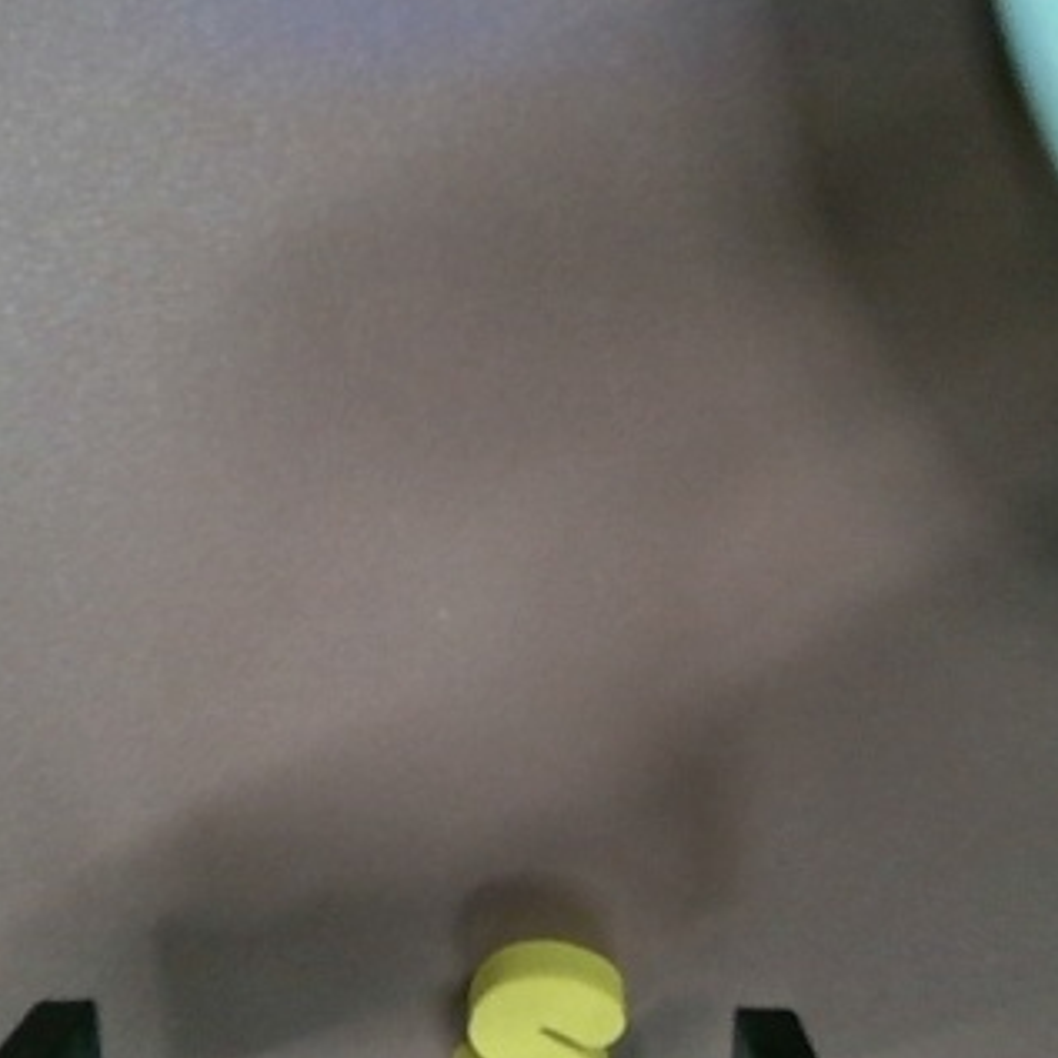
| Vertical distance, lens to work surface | 14cm |
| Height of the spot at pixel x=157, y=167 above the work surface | 0cm |
